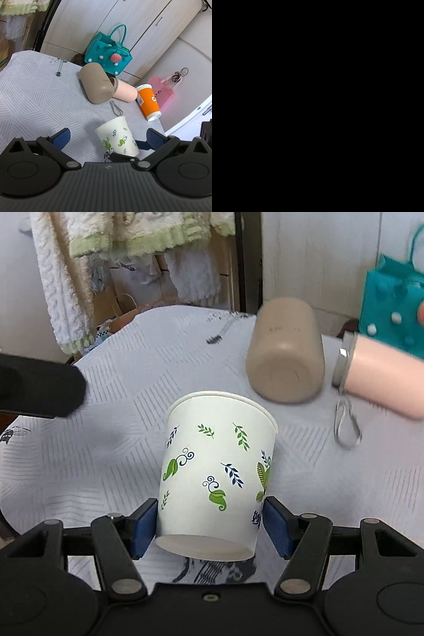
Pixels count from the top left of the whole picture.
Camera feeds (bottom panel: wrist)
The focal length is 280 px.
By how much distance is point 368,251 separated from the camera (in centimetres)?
60.5

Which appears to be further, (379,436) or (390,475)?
(379,436)

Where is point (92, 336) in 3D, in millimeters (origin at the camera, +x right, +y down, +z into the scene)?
(-407, -302, 884)

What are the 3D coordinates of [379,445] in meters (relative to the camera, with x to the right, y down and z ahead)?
(0.154, 0.018, 0.230)

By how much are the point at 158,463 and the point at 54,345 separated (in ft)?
4.582

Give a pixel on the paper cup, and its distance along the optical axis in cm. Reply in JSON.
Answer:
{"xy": [215, 477], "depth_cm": 12.0}

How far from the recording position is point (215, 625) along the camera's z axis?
44mm

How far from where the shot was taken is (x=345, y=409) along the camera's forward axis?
258 millimetres

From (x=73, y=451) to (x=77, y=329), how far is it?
722 millimetres

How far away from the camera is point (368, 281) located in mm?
520

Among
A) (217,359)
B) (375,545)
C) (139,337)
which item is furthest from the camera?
(139,337)

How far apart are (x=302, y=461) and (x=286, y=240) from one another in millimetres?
764

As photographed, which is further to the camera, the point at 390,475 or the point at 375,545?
the point at 390,475

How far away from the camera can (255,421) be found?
0.460 ft

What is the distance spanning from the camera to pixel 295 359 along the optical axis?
229 mm

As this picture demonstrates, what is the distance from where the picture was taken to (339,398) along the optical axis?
273 mm

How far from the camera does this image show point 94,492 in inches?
8.60

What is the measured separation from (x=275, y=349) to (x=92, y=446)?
188 millimetres
